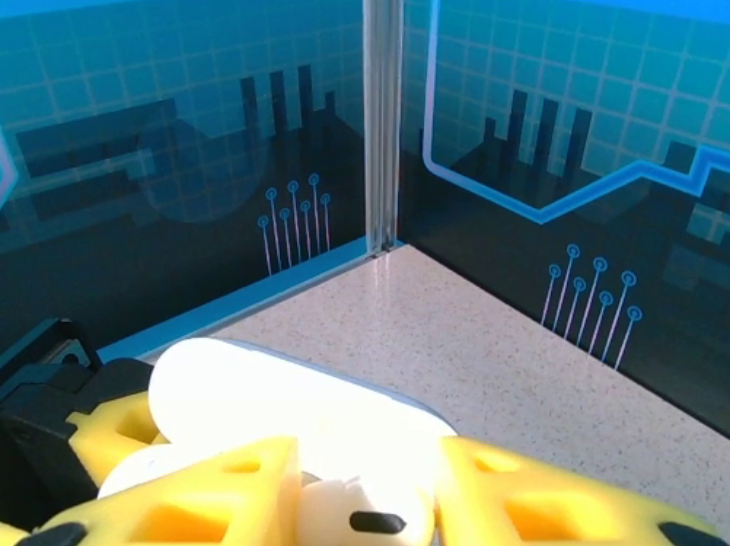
**Question:** Depth reading at the earbud at x=365, y=526? Reply in plain English.
**Answer:** The camera depth at the earbud at x=365, y=526 is 8.7 cm.

**Question:** Point x=306, y=516 is how far from the aluminium corner post at x=383, y=72? Reply in plain English.
**Answer:** The distance of the aluminium corner post at x=383, y=72 from point x=306, y=516 is about 79.8 cm.

**Question:** distance from camera to point x=353, y=430? Reply in plain English.
**Answer:** Seen from the camera, point x=353, y=430 lies at a depth of 9.8 cm.

**Question:** How far is the aluminium corner post at x=383, y=72 from where the picture was taken? Reply in plain English.
**Answer:** The image puts the aluminium corner post at x=383, y=72 at a depth of 81.6 cm.

